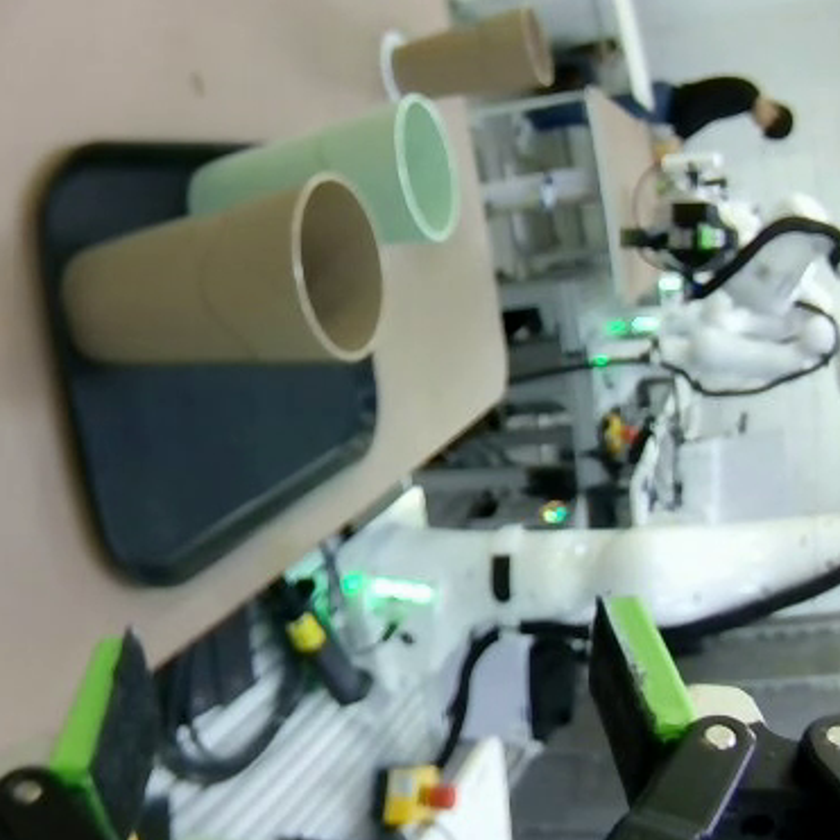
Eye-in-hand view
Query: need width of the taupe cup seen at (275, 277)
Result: About 2.8 in.
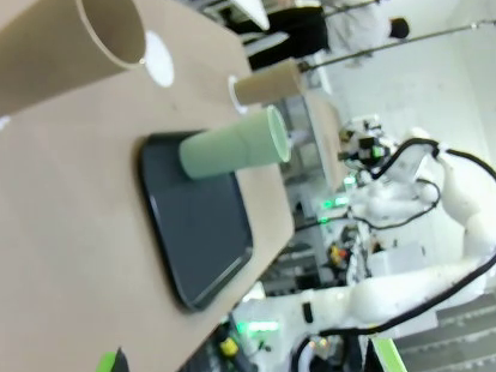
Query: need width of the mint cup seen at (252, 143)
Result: About 2.7 in.
